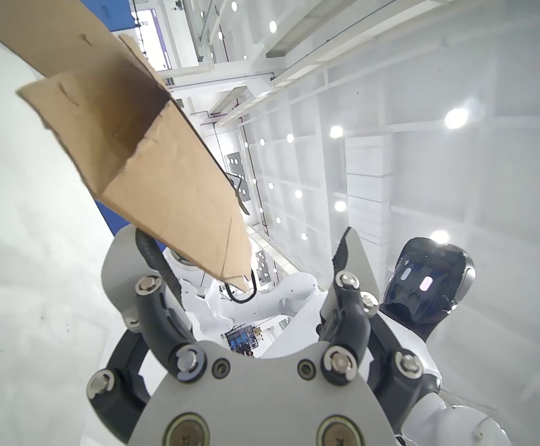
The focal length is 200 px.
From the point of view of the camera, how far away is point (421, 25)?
340.1 centimetres

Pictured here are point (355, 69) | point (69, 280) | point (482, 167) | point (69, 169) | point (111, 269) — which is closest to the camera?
point (111, 269)

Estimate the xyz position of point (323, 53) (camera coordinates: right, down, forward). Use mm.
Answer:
(1425, -4117, 4532)

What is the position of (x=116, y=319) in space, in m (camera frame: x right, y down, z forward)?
(-0.347, 0.215, 0.460)

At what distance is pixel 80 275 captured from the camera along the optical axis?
39.4 centimetres

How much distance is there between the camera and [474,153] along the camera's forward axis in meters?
3.52

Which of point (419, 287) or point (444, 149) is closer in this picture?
point (419, 287)

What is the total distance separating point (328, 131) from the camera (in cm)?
600.7

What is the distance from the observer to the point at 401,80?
4.10m

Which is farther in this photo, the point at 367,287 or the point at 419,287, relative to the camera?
the point at 419,287

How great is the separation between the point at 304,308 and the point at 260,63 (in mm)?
7252

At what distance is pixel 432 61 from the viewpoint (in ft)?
11.59

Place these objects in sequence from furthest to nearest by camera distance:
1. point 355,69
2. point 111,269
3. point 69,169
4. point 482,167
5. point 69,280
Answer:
point 355,69, point 482,167, point 69,169, point 69,280, point 111,269

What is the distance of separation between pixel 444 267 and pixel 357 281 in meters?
0.54

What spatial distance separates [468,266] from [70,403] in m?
0.80

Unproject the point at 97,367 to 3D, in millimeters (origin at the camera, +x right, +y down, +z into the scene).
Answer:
(-300, 252, 341)

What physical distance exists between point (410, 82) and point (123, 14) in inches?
217.37

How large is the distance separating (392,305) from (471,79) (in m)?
5.13

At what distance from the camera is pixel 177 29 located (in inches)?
204.43

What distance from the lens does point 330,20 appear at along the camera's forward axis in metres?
4.35

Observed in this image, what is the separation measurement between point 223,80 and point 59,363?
7005 millimetres

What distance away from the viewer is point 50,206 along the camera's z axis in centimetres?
37.0
